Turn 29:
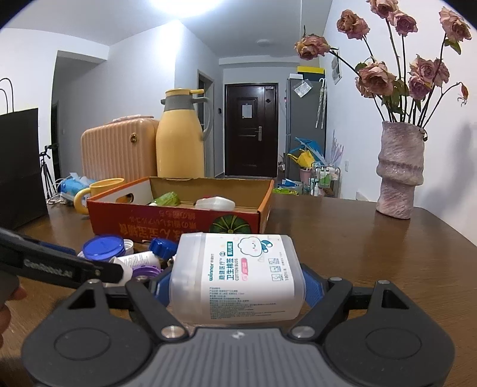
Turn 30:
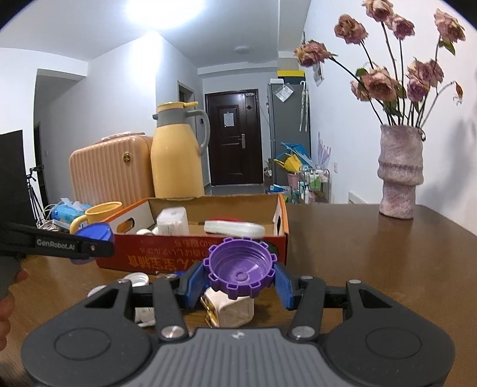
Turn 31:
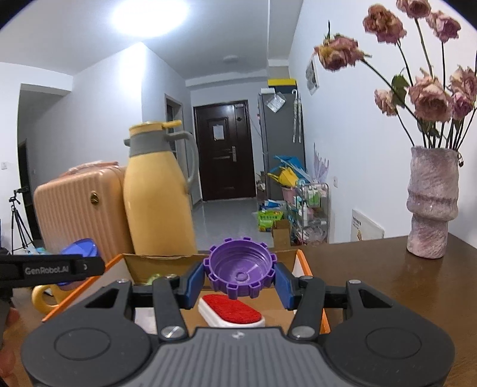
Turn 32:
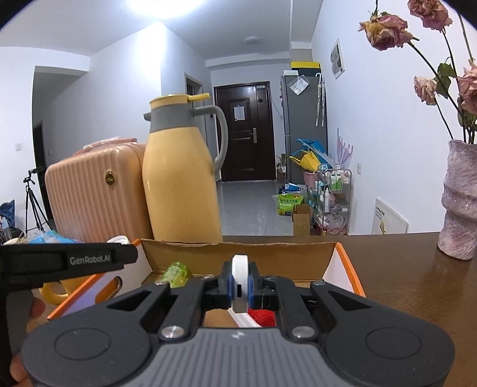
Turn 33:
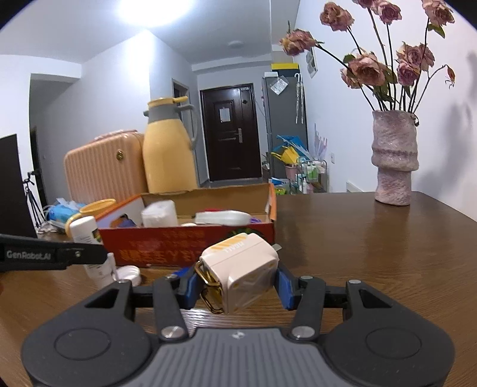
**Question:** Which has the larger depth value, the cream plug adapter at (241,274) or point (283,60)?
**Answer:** Point (283,60) is more distant.

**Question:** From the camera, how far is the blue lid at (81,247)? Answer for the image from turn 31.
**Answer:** 0.6 feet or so.

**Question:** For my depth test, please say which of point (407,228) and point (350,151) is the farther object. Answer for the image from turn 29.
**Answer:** Point (350,151).

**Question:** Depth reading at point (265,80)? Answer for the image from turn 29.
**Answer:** That's 13.3 feet.

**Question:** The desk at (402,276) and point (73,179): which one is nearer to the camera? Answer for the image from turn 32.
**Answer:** Pretty sure it's the desk at (402,276).

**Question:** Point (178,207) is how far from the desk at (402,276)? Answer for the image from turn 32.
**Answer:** It comes to 1.3 feet.

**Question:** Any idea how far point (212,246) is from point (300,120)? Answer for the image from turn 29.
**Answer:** Straight line: 9.9 feet.

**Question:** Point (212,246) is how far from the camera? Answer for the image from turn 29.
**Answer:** It's about 0.4 feet away.

